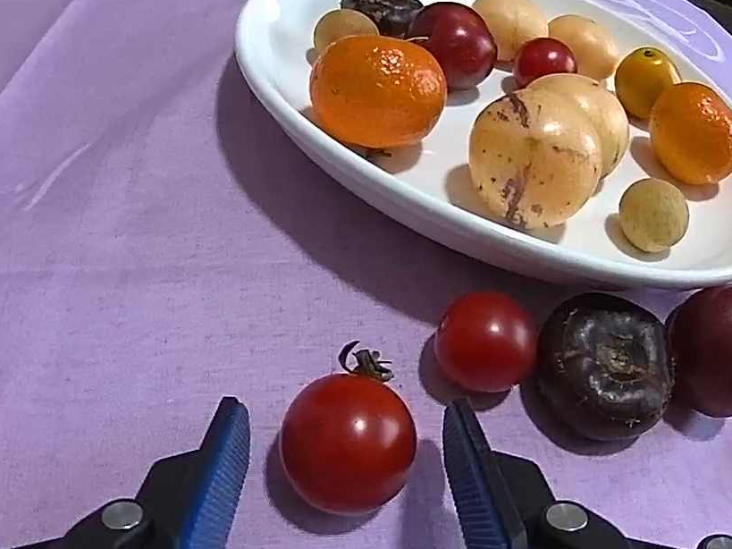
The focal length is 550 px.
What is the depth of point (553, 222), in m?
0.167
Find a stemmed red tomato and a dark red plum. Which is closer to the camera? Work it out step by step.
Stemmed red tomato: at (347, 441), depth ~ 10.7 cm
Dark red plum: at (723, 346), depth ~ 12.9 cm
Comparison: 10.7 < 12.9
Closer to the camera: stemmed red tomato
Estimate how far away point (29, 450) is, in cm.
11.6
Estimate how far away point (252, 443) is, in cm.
12.9
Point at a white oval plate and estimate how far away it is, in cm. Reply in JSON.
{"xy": [526, 240], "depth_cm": 13.5}
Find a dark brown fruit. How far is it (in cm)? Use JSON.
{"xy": [605, 365], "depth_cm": 13.5}
